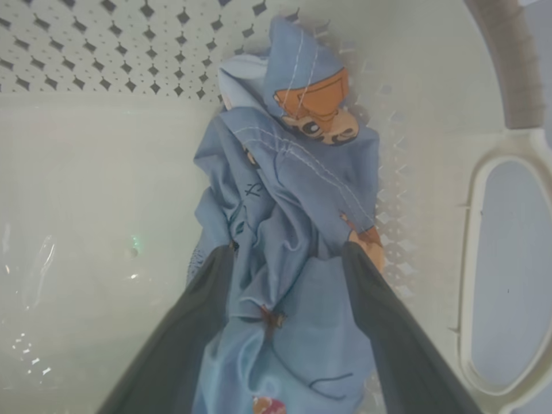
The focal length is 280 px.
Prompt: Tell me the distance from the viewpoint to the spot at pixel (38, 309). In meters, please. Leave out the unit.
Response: 0.171

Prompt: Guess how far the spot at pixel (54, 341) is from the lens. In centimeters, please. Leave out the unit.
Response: 17.3

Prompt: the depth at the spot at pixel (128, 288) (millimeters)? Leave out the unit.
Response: 190

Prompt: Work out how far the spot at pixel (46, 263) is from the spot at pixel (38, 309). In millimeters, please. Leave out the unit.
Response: 29

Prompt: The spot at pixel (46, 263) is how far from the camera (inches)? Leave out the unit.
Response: 6.7

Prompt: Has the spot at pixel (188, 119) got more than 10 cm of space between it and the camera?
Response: Yes.

